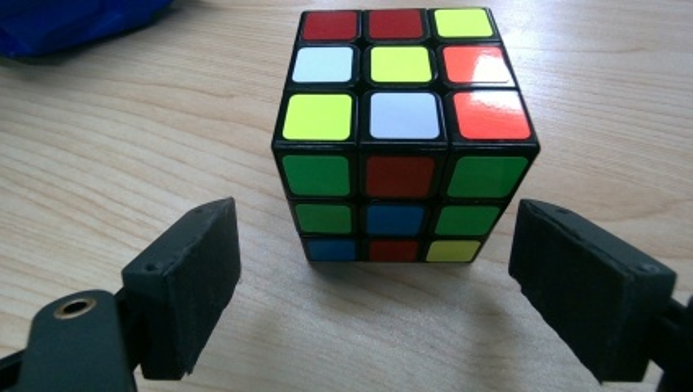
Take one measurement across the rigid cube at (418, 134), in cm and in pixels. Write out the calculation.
True size ~ 5.5 cm
Edge pixels: (273, 134), (535, 134)
Size in pixels = 535 - 273 = 262 px
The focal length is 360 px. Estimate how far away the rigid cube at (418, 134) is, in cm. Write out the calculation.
Depth = focal length * true size / size in pixels = 360 * 5.5 / 262 = 7.6 cm
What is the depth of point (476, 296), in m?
0.112
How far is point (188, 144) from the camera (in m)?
0.155
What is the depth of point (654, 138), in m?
0.146
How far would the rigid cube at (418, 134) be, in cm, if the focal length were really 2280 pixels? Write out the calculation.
Depth = focal length * true size / size in pixels = 2280 * 5.5 / 262 = 47.9 cm
